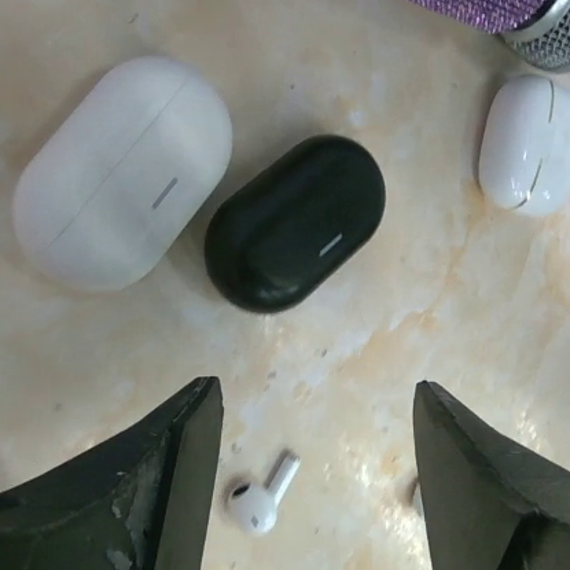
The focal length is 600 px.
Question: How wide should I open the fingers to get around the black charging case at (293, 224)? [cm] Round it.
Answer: approximately 4 cm

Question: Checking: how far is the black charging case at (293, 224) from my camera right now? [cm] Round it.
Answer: approximately 18 cm

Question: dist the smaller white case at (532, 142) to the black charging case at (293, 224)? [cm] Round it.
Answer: approximately 11 cm

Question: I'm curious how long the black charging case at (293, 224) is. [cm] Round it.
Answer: approximately 6 cm

